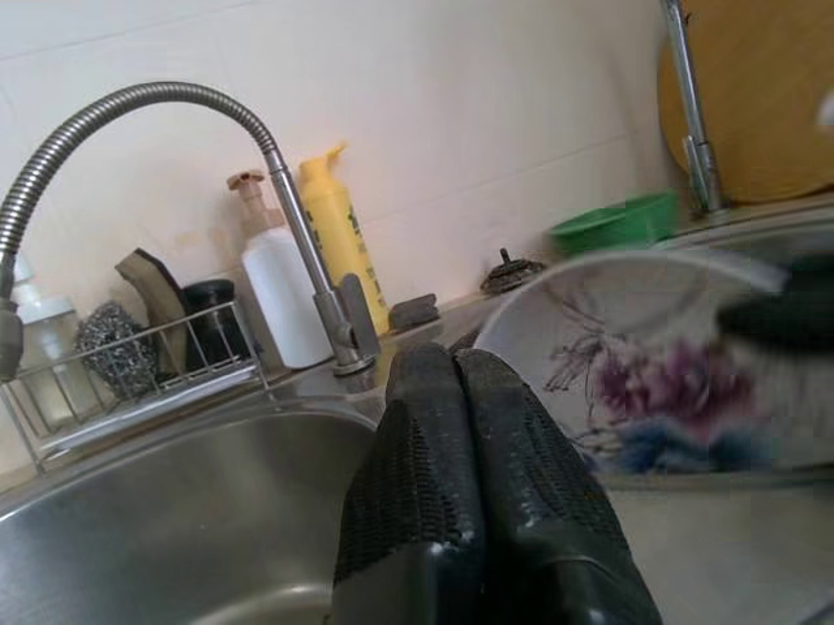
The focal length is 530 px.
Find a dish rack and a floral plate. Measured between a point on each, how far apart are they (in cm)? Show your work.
Dish rack: pixel (56, 426), depth ≈ 42.3 cm
Floral plate: pixel (613, 337), depth ≈ 26.2 cm
Difference in the image plane ≈ 39.6 cm
Depth difference = 42.3 - 26.2 = 16.1 cm
Straight-line distance = √(difference in the image plane² + depth difference²) = √(39.6² + 16.1²) = 42.7 cm
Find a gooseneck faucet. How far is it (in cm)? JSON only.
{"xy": [343, 311], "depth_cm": 42.0}
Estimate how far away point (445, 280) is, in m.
0.595
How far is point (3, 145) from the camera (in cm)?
45.1
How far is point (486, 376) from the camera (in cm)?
7.8
